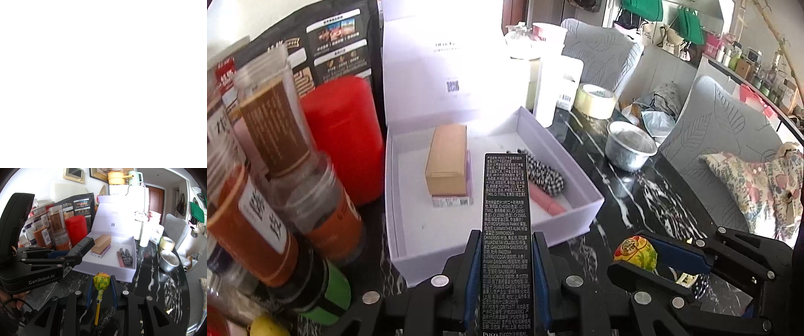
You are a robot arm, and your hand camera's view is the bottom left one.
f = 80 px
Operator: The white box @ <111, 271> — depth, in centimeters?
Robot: Approx. 22.8 centimeters
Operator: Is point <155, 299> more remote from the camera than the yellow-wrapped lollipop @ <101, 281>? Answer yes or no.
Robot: Yes
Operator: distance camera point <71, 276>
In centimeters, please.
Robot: Approx. 26.4 centimeters
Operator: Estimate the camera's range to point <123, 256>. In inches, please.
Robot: Approx. 11.6 inches
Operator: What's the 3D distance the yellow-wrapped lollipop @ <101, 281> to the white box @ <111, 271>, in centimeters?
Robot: Approx. 12.8 centimeters
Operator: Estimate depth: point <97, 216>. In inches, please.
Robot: Approx. 16.5 inches
